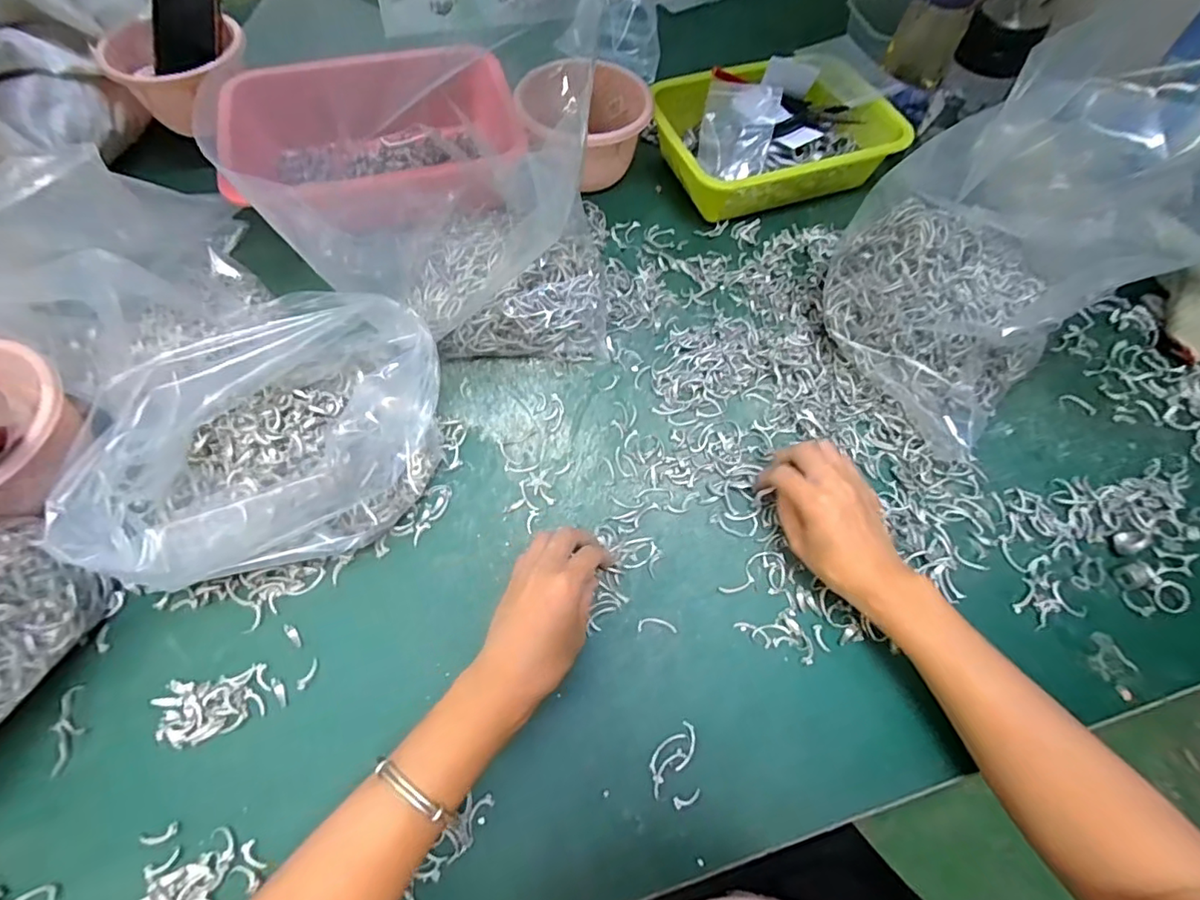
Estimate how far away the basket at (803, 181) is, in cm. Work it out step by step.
Edges: (664, 161), (894, 107)
Actual size ~ 27.7 cm
Size in the image = sqrt((894 - 664)**2 + (161 - 107)**2) = 236 px
Focal length ~ 560 px
Distance = focal length * actual size / size in the image = 560 * 27.7 / 236 = 65.7 cm
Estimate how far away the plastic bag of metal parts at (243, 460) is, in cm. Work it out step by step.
Edges: (47, 502), (435, 415)
Actual size ~ 29.5 cm
Size in the image = sqrt((435 - 47)**2 + (502 - 415)**2) = 398 px
Distance = focal length * actual size / size in the image = 560 * 29.5 / 398 = 41.5 cm
